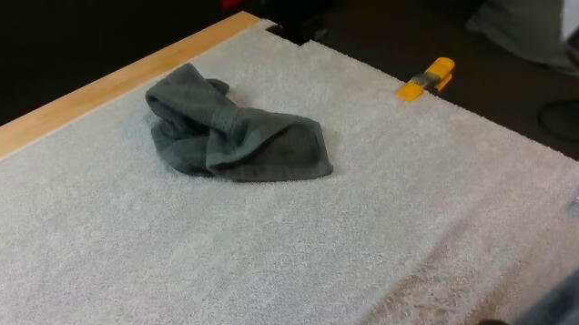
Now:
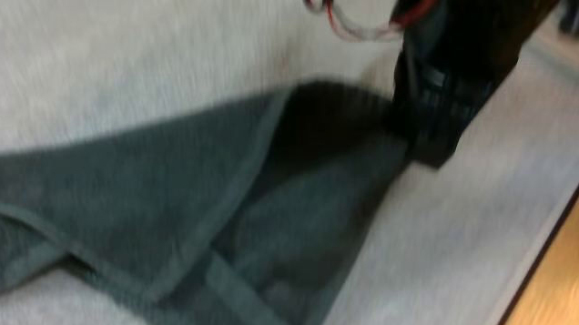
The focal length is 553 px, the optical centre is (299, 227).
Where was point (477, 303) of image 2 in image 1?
out of view
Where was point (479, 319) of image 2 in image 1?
out of view
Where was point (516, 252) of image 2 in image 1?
out of view
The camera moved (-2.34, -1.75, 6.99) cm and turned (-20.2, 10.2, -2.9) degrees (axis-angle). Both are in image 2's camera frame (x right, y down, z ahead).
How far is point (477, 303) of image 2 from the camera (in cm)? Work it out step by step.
In image 1: out of view, so can't triangulate
Depth ≈ 35.9 cm
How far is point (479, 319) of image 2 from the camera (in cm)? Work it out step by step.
In image 1: out of view, so can't triangulate
Depth ≈ 35.5 cm
